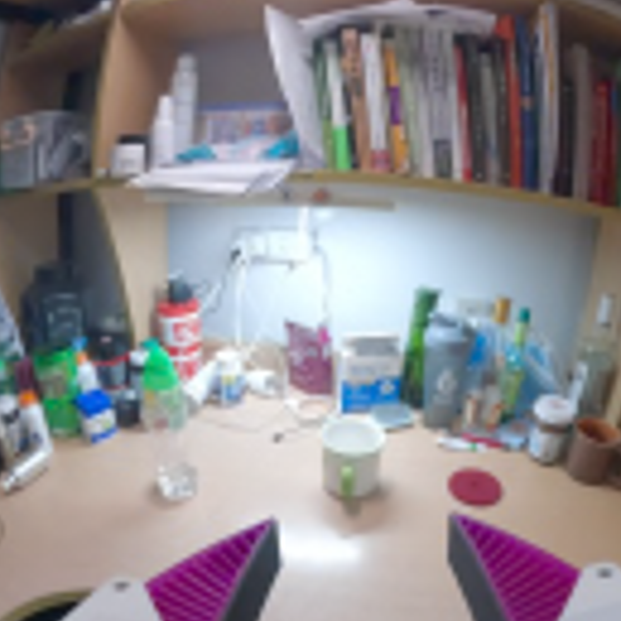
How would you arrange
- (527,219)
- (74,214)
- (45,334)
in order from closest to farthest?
(45,334) < (527,219) < (74,214)

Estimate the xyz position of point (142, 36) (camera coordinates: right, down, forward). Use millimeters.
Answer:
(-355, -559, 652)

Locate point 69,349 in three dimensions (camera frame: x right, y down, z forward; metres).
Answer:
(-0.454, 0.058, 0.693)

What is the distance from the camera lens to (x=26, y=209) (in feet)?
2.87

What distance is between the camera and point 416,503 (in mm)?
576

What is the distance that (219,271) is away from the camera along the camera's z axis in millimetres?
1066

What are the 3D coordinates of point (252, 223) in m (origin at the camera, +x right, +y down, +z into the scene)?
(-0.144, -0.214, 1.018)

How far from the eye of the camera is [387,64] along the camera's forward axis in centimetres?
56.0

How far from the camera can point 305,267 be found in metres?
1.03

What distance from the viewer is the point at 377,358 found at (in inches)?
31.72

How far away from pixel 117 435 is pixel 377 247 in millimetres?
706

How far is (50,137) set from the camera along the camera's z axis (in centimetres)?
67.8

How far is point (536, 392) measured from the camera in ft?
2.48

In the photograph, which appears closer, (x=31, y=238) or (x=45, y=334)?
(x=45, y=334)

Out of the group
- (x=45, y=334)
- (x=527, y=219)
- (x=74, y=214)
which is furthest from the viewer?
(x=74, y=214)

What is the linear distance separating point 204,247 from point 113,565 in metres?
0.79

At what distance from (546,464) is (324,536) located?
43.7cm

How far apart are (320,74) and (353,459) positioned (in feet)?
1.95

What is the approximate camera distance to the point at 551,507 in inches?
21.15

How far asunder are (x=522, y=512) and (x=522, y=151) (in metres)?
0.56

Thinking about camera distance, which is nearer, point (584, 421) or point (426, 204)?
point (584, 421)

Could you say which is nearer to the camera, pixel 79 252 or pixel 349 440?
pixel 349 440

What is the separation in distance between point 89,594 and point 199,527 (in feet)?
0.65
